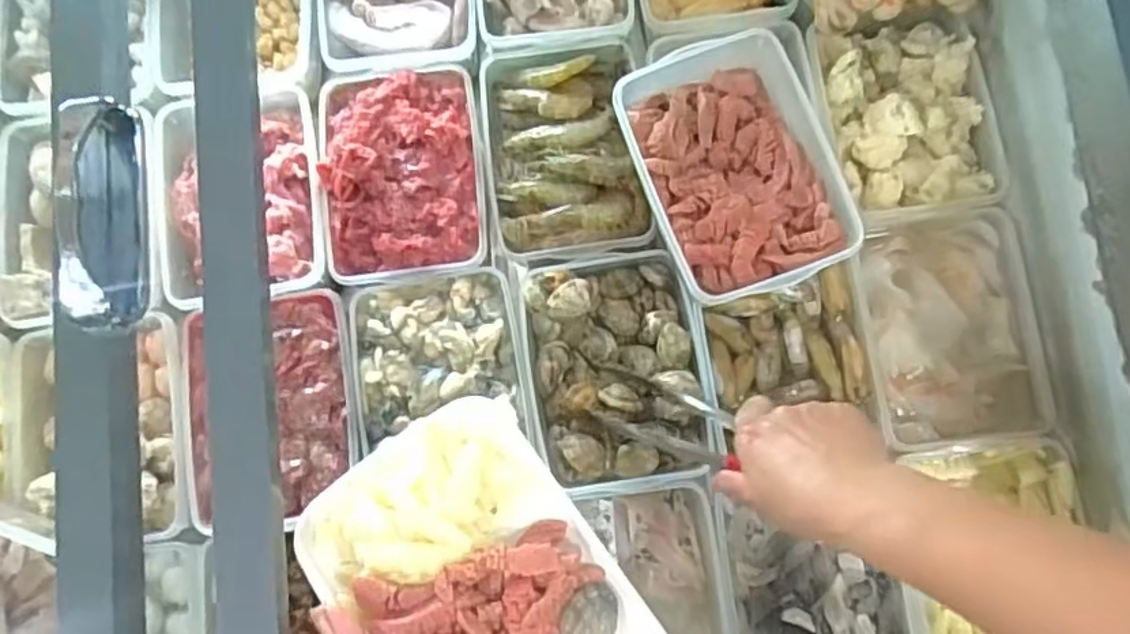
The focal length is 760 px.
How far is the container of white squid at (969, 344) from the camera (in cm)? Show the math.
Opposite edges: (929, 218), (973, 439)
True span ≈ 17.5 cm
Apparent span = √((973 - 929)² + (439 - 218)²) = 225 px
Distance from the camera = focal length · true span / apparent span = 760 · 17.5 / 225 = 59.1 cm
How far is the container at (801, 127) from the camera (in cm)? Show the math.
Opposite edges: (681, 50), (781, 291)
True span ≈ 19.5 cm
Apparent span = √((781 - 681)² + (291 - 50)²) = 261 px
Distance from the camera = focal length · true span / apparent span = 760 · 19.5 / 261 = 56.8 cm
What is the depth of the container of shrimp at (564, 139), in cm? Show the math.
Opposite edges: (551, 50), (578, 255)
True span ≈ 16.8 cm
Apparent span = √((578 - 551)² + (255 - 50)²) = 207 px
Distance from the camera = focal length · true span / apparent span = 760 · 16.8 / 207 = 61.7 cm
